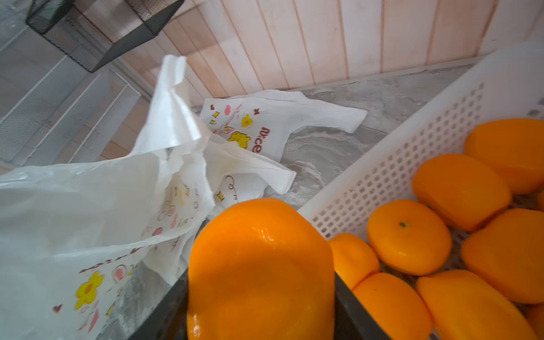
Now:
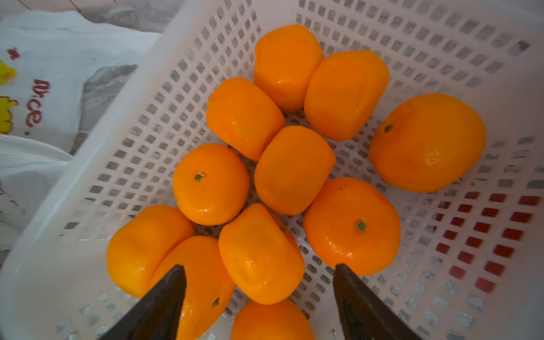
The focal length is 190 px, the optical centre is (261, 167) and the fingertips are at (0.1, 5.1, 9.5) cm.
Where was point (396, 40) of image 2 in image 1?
out of view
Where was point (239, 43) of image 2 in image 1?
[457, 126]
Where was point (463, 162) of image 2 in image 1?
out of view
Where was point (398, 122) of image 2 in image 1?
out of view
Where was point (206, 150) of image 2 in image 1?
[411, 204]
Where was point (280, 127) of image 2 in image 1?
[508, 206]
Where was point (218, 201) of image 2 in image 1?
[423, 252]
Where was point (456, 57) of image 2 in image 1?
out of view
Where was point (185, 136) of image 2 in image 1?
[386, 188]
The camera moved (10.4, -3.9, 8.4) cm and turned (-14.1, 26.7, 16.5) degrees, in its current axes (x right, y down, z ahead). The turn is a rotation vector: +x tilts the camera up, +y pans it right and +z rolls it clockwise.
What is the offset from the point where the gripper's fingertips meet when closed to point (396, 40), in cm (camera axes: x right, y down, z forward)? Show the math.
Same point in image 1: out of view, so can't triangulate
Estimated depth: about 15.5 cm
Right of the camera: about 11.1 cm
Down from the camera: about -9.7 cm
From the fingertips = (right, down, depth) - fingertips = (11.1, -9.7, 15.5) - (0.1, 5.1, 9.5) = (11.0, -14.8, 6.0) cm
Between the fingers? no
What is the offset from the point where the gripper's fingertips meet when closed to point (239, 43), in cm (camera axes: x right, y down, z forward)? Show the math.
Same point in image 1: (457, 126)
Lens distortion: small
With the camera's turn undone = (457, 126) rotated by (14.1, -26.7, -16.5) degrees = (317, 57)
Parallax in x = 317 - 239 = 78 px
Pixels from centre = 317 - 261 = 56 px
Depth = (focal length * move right - pixels from centre * move ahead) / parallax = (190 * 10.4 - 56 * 8.4) / 78 = (1976 - 470.4) / 78 = 1505.6 / 78 = 19.3 cm
Right of the camera: about -2.2 cm
Down from the camera: about -11.7 cm
From the fingertips = (right, down, depth) - fingertips = (-2.2, -11.7, 19.3) - (0.1, 5.1, 9.5) = (-2.3, -16.8, 9.8) cm
Between the fingers? no
